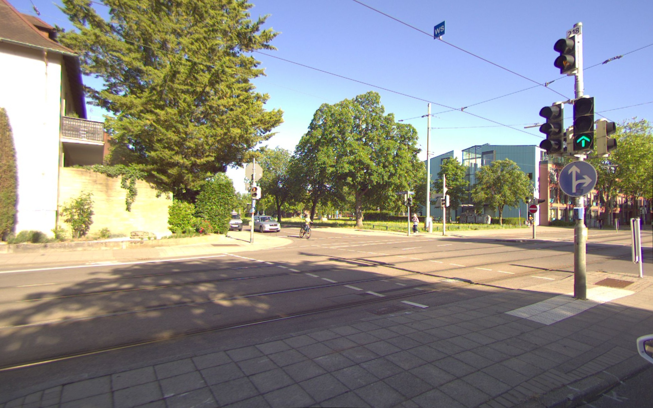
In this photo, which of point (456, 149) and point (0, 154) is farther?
point (456, 149)

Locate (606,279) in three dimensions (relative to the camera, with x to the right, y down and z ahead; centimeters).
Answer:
(611, 155, 737)

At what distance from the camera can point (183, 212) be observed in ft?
55.6

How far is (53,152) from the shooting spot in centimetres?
1356

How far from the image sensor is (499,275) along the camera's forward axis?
803 centimetres

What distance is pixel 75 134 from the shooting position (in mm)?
14869

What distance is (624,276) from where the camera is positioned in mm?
7562

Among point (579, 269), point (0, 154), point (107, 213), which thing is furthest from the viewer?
point (107, 213)

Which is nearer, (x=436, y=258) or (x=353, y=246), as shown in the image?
(x=436, y=258)

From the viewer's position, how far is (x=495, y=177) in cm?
4722

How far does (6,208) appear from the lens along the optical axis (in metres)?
12.1

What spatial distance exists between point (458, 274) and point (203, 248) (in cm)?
1010

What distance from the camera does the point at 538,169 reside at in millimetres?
57631

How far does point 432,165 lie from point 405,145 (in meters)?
44.3

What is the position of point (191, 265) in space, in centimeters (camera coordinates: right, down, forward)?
(-361, 148, 883)

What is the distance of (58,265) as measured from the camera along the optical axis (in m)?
8.97

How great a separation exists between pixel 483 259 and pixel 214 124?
12641mm

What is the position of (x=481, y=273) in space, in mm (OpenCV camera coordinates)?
(3703, 1562, 8163)

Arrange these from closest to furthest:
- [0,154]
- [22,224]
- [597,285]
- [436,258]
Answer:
1. [597,285]
2. [436,258]
3. [0,154]
4. [22,224]

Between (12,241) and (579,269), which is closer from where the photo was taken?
(579,269)

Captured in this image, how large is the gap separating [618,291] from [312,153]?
30.0 metres

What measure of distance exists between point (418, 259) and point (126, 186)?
13.7m

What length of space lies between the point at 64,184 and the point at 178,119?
551cm
